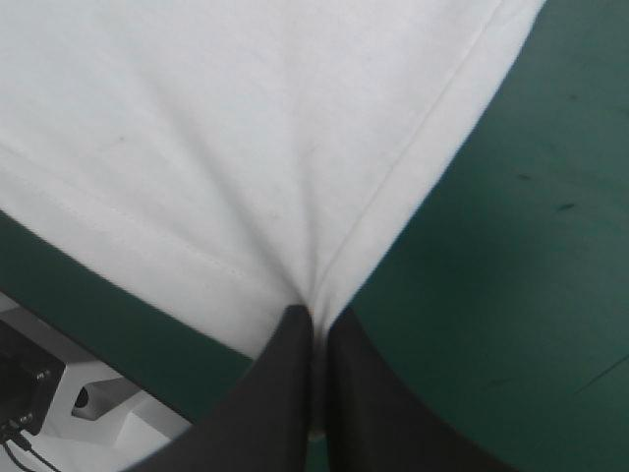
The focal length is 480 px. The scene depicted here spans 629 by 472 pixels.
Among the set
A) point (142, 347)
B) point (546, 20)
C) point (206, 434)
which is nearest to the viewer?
point (206, 434)

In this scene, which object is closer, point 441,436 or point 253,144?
point 441,436

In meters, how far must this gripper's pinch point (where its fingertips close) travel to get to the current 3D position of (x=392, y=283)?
0.087

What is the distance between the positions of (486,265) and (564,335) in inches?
1.53

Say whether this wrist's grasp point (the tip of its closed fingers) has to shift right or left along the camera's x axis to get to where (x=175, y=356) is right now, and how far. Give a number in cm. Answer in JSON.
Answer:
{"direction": "left", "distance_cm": 6.9}

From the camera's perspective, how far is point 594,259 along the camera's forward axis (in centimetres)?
18.0

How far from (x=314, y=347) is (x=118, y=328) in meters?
0.173

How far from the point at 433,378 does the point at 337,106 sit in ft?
0.397

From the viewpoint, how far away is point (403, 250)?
0.656ft

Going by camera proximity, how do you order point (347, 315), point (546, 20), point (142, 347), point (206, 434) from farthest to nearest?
point (142, 347) → point (546, 20) → point (347, 315) → point (206, 434)

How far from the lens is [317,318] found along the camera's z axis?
0.110 metres

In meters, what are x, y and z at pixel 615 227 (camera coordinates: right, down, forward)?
(0.109, 0.005, 0.176)

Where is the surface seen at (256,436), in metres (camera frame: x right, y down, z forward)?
(-0.008, 0.031, 0.067)

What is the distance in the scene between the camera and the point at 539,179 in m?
0.182

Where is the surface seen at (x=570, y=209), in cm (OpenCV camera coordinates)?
(9.4, -0.1, 18.0)

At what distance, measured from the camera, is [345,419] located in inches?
2.85

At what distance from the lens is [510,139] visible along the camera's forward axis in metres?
0.183

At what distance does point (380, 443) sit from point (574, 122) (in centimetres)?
15.3

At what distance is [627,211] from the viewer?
0.572 feet

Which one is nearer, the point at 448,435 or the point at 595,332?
the point at 448,435

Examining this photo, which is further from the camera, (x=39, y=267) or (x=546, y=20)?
(x=39, y=267)

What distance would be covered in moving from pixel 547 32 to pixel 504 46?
1.5 cm

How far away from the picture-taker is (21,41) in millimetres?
232

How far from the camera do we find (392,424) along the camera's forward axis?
7.1 cm

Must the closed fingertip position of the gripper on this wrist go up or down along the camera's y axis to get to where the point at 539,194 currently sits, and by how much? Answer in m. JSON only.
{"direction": "up", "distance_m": 0.039}

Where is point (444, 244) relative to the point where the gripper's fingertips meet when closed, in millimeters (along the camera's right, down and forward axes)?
(51, -20, 73)

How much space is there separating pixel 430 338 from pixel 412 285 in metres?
0.024
